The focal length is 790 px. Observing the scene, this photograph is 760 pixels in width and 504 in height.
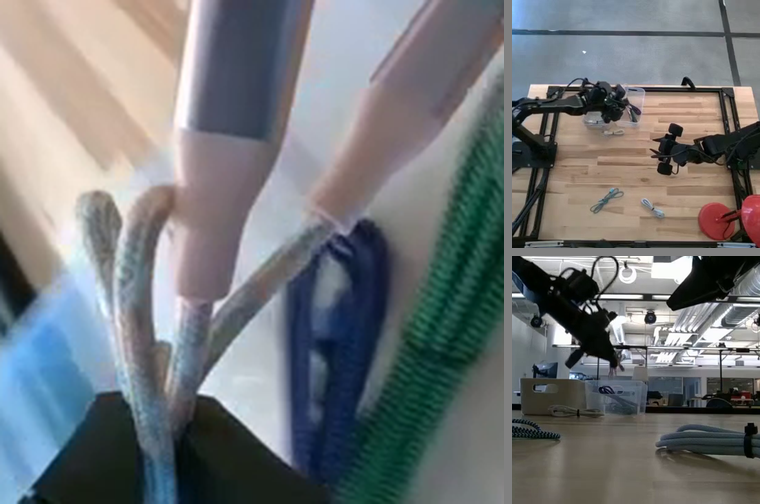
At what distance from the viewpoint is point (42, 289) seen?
35.0 cm

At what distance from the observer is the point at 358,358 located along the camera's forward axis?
220 mm

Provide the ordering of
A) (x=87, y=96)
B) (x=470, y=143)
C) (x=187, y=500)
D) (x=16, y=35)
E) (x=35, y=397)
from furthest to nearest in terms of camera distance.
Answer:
1. (x=16, y=35)
2. (x=87, y=96)
3. (x=35, y=397)
4. (x=470, y=143)
5. (x=187, y=500)

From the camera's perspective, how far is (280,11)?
0.087 meters

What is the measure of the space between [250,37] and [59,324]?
0.156 meters

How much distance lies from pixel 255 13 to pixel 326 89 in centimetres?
16.7

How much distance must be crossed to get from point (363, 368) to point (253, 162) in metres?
0.140

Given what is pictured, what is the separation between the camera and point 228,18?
8.6cm

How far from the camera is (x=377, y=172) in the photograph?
100mm

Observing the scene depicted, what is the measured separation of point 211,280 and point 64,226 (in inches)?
10.04

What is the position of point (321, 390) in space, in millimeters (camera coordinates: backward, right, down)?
(-217, 18, 37)

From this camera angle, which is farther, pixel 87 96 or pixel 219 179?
pixel 87 96

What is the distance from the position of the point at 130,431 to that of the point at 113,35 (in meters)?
0.253

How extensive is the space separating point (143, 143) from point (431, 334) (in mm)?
141

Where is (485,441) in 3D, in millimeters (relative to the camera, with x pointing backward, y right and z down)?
(-220, 60, 50)

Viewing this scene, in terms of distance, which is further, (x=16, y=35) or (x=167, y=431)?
(x=16, y=35)

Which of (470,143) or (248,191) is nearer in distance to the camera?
(248,191)

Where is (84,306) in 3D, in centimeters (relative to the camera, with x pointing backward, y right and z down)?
(-22.5, -4.9, 1.6)

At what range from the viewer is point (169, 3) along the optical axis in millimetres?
292

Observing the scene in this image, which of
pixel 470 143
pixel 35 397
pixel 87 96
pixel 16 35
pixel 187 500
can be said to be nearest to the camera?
pixel 187 500

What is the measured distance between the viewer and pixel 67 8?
0.332m

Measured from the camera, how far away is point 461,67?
0.099 metres

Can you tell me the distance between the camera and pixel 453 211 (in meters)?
0.213
